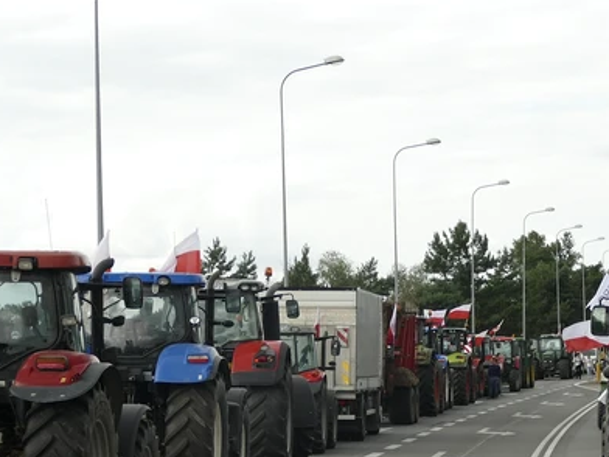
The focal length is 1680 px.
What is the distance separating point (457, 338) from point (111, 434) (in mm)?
41020

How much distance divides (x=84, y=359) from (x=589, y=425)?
28.2 meters

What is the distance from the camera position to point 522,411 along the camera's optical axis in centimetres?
4959

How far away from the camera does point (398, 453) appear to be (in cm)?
2869

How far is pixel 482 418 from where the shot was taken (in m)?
43.8

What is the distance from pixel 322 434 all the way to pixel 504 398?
34586 mm

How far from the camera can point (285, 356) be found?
2341cm

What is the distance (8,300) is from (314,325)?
63.3ft

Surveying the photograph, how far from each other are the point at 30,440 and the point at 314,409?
1219 centimetres

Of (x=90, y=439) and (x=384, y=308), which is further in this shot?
(x=384, y=308)

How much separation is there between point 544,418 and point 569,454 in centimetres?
1520

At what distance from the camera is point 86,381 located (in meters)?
13.2

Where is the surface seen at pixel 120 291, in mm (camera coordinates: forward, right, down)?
(17381, -1904, 651)

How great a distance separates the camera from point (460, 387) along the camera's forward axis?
53.3 m

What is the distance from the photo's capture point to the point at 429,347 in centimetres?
4450

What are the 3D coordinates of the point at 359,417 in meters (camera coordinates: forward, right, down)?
(32.79, 1.08, 3.69)

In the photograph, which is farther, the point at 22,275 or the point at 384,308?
the point at 384,308

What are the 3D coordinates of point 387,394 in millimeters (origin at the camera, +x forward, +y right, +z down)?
(40170, 1988, 3959)

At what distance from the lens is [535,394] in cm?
6904

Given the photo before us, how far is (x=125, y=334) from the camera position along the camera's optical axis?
62.8 ft
